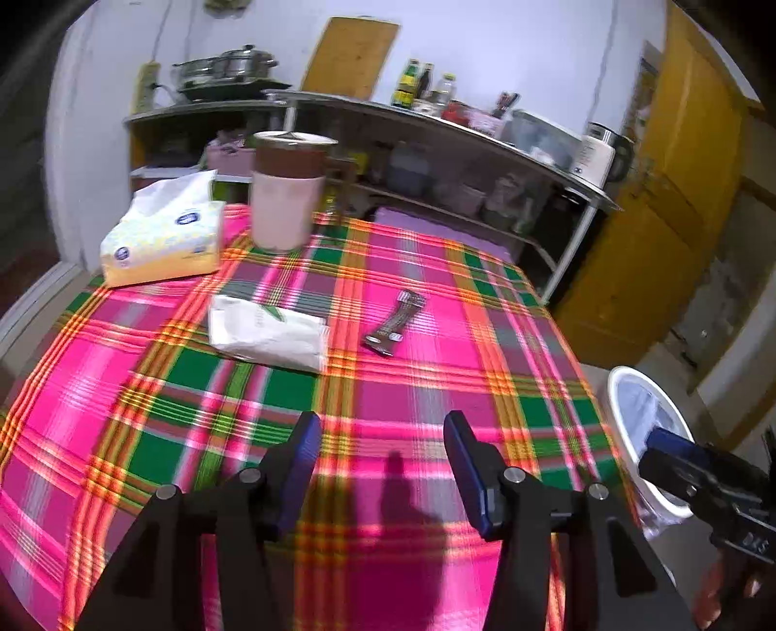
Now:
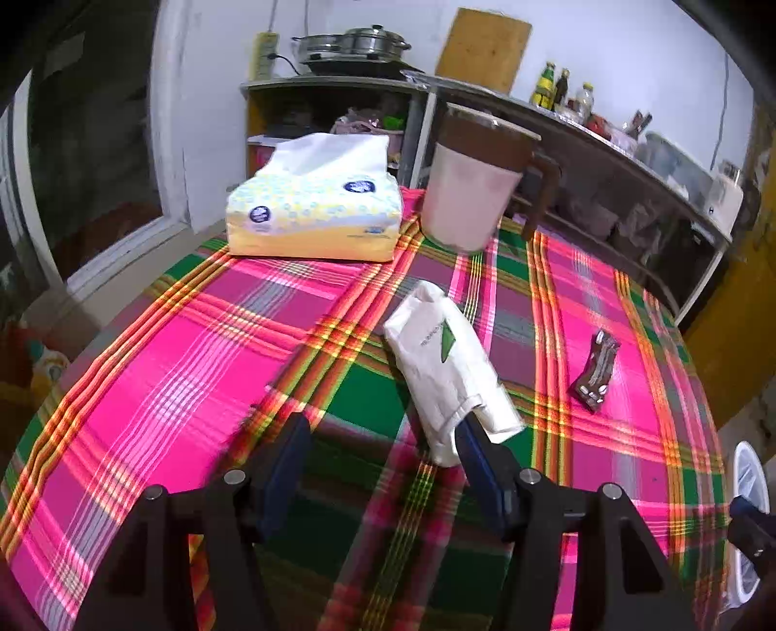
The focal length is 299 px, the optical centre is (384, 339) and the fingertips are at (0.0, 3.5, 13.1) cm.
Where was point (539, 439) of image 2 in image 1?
[324, 382]
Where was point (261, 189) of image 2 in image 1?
[122, 233]
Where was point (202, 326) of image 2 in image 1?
[91, 342]
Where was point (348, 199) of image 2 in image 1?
[179, 230]
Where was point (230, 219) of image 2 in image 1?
[104, 260]
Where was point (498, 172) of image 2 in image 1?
[297, 183]
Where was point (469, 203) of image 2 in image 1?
[277, 212]
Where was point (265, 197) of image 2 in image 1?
[124, 239]
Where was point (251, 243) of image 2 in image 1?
[119, 276]
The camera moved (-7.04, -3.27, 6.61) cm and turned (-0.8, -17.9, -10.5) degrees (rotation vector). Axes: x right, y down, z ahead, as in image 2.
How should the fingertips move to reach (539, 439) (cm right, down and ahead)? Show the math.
In image 1: (324, 382)
Lens distortion: too large to triangulate
Depth ≈ 15.0 cm
Right of the camera ≈ 9.0 cm
Down from the camera ≈ 5.8 cm
Offset = (right, down, depth) - fingertips = (9.0, 5.8, 15.0) - (0.0, 3.5, 13.1) = (9.0, 2.3, 1.9) cm
Between the fingers? no
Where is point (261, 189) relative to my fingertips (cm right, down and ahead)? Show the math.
In image 1: (122, 233)
Lens distortion: too large to triangulate
Depth ≈ 19.5 cm
Right of the camera ≈ -9.5 cm
Down from the camera ≈ -11.6 cm
Offset = (right, down, depth) - fingertips = (-9.5, -11.6, 19.5) - (0.0, 3.5, 13.1) = (-9.5, -15.1, 6.4) cm
Between the fingers? no
